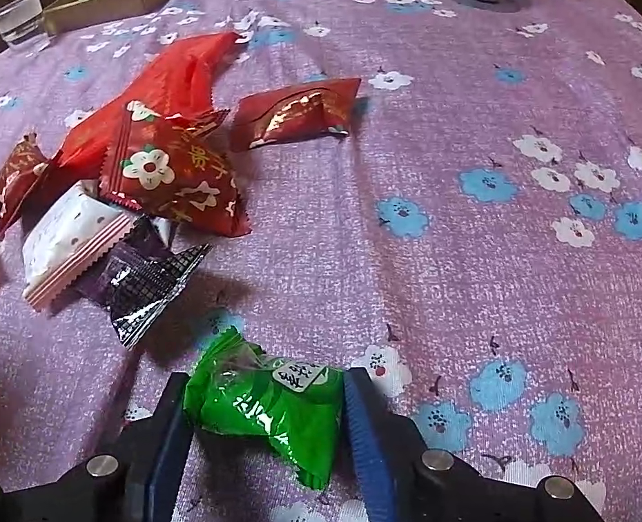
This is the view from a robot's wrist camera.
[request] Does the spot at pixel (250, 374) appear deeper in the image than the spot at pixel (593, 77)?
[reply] no
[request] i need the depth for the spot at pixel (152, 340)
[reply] 14.1 cm
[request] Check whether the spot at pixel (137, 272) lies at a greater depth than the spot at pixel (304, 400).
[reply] yes
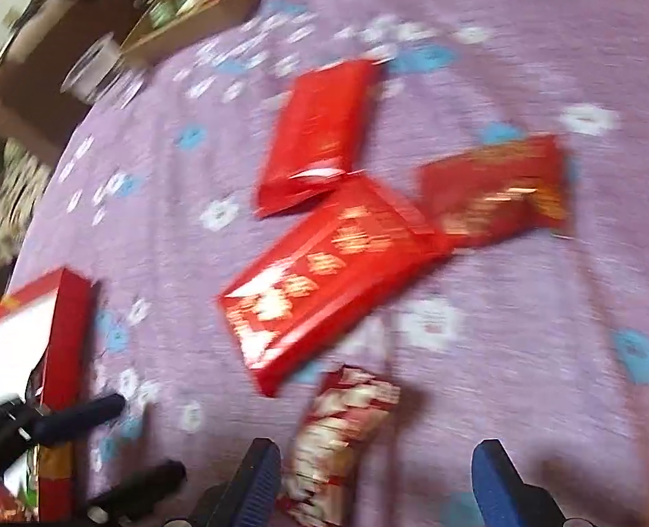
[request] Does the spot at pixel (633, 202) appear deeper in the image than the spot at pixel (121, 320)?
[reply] no
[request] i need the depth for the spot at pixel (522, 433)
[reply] 14.3 cm
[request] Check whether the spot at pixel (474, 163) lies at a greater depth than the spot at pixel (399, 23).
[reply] no
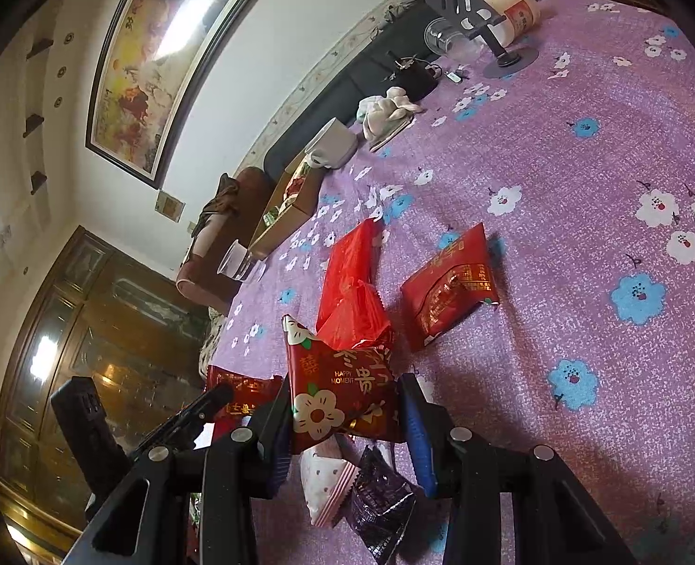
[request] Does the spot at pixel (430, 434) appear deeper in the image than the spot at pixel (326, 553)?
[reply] no
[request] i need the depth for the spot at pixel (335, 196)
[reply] 40.1 cm
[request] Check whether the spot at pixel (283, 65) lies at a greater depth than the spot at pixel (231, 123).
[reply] no
